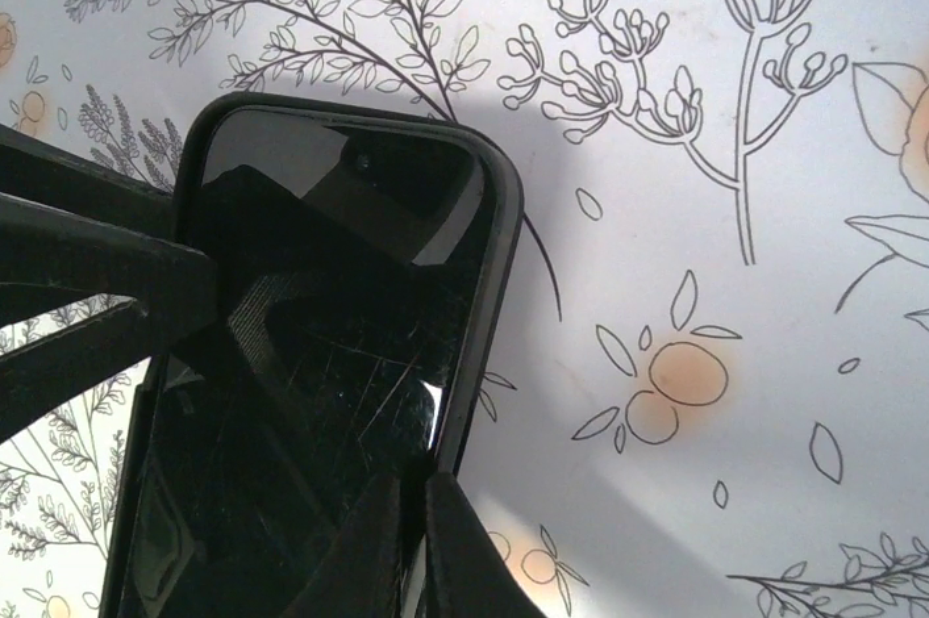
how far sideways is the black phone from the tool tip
14 mm to the left
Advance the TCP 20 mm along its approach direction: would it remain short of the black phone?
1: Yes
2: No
1
